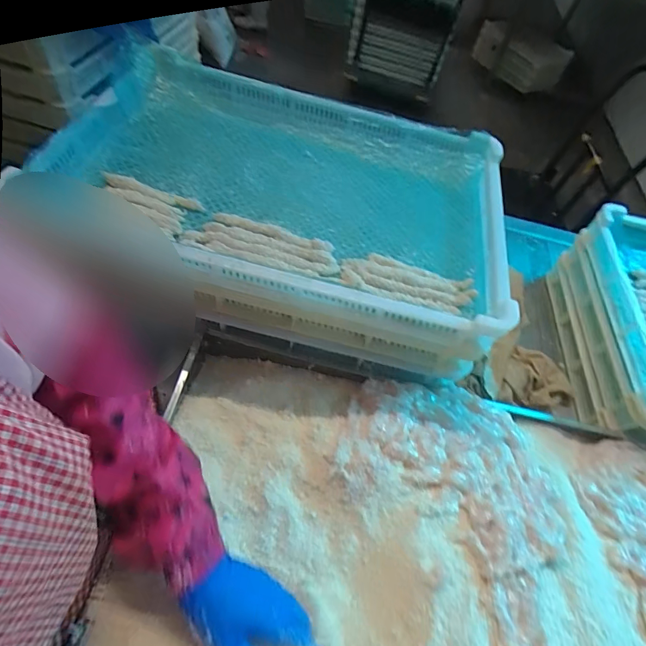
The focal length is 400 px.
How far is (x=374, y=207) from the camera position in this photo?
1.957ft

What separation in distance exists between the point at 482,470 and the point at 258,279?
350 millimetres

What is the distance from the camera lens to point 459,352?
49.4 cm

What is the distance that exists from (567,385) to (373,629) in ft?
1.61

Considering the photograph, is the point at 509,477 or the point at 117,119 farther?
the point at 117,119

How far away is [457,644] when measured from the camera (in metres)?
0.38

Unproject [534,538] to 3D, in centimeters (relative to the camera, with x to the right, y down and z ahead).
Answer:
(22.6, 23.1, 43.2)

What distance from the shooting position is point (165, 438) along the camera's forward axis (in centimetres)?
38.7

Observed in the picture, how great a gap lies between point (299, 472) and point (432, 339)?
226mm

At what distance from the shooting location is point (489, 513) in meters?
0.44

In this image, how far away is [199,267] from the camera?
479 mm

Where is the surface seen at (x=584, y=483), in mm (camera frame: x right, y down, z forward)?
(330, 203, 508)

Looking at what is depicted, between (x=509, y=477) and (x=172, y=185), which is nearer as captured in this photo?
(x=509, y=477)

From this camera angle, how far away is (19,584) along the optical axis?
0.22 m

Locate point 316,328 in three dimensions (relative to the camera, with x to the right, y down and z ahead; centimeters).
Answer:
(-0.8, 0.7, 51.9)

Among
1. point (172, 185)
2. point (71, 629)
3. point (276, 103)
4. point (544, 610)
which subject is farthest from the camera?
point (276, 103)

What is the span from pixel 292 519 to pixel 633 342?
0.56 m

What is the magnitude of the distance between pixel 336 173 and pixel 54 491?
55.1cm

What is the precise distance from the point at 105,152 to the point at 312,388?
0.44 metres

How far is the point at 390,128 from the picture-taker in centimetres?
66.2

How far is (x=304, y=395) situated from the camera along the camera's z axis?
1.805 feet

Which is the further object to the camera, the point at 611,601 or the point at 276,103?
the point at 276,103

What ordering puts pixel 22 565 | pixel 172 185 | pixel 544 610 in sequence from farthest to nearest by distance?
1. pixel 172 185
2. pixel 544 610
3. pixel 22 565
